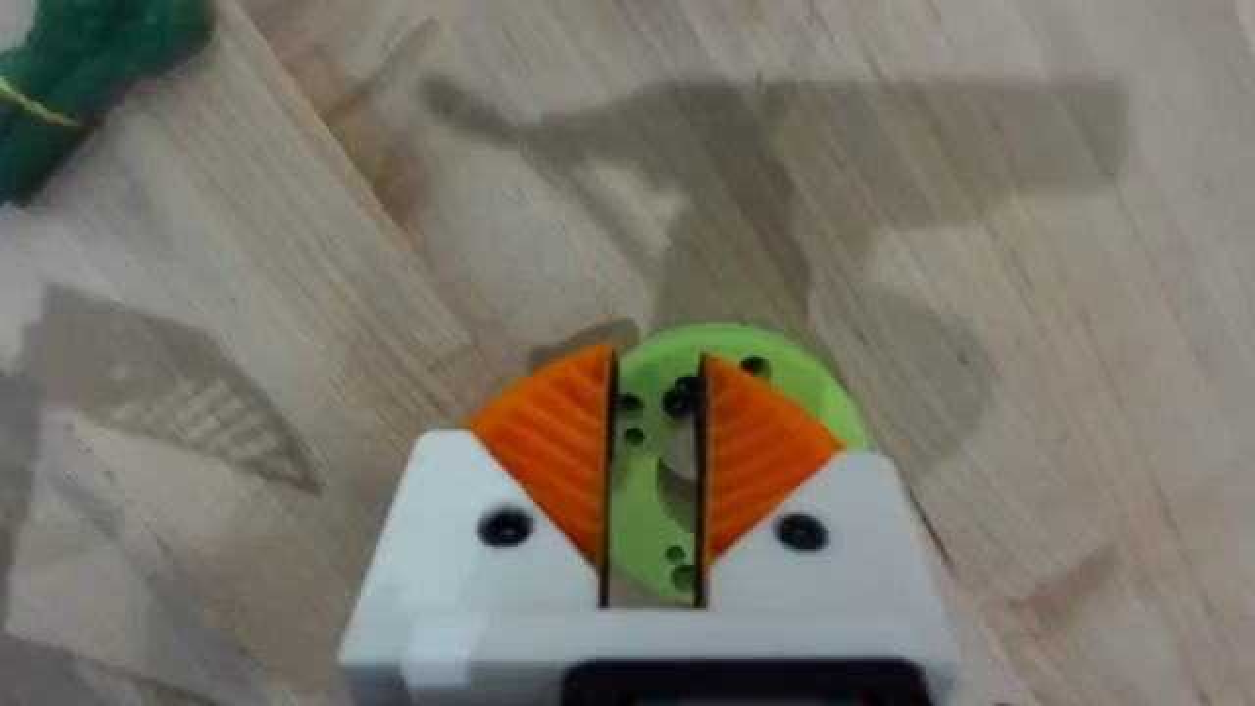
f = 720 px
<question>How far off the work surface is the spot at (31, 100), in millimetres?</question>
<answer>22 millimetres</answer>
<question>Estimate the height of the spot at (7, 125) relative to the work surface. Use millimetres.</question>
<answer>21 millimetres</answer>
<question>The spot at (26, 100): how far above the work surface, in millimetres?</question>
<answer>22 millimetres</answer>
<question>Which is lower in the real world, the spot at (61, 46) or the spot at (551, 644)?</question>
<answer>the spot at (61, 46)</answer>
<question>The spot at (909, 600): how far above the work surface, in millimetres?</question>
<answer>135 millimetres</answer>
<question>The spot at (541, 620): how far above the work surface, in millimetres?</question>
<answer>142 millimetres</answer>
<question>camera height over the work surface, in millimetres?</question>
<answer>224 millimetres</answer>
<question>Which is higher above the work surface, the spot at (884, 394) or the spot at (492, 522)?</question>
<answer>the spot at (492, 522)</answer>
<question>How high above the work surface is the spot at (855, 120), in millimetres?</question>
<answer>0 millimetres</answer>
